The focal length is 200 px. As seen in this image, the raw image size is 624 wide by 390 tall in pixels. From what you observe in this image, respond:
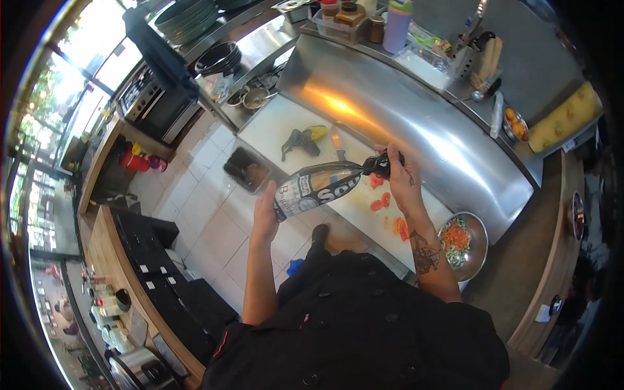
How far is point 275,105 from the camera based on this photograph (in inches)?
33.35

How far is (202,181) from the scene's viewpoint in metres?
1.758

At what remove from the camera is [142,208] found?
1.850m

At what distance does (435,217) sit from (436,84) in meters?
0.473

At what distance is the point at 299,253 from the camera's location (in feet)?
4.965

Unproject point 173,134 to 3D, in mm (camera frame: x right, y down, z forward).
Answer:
(-1497, -698, 1744)

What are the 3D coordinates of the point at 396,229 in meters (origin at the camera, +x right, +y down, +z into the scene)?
(0.309, 0.116, 0.668)

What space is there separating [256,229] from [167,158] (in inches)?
82.30

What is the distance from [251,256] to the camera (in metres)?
0.446

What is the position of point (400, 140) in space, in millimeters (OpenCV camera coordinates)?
(606, -385, 1203)

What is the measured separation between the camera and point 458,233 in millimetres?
575

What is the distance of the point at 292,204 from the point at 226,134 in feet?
5.660

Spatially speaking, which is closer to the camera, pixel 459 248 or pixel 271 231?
pixel 271 231

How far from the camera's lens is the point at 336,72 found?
765 millimetres

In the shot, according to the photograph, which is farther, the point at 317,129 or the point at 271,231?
the point at 317,129

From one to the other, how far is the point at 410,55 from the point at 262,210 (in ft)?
2.218

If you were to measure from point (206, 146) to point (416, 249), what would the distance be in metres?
2.083

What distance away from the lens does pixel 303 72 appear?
0.784m

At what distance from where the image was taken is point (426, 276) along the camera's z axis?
1.187 ft

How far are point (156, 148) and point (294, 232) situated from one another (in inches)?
66.32
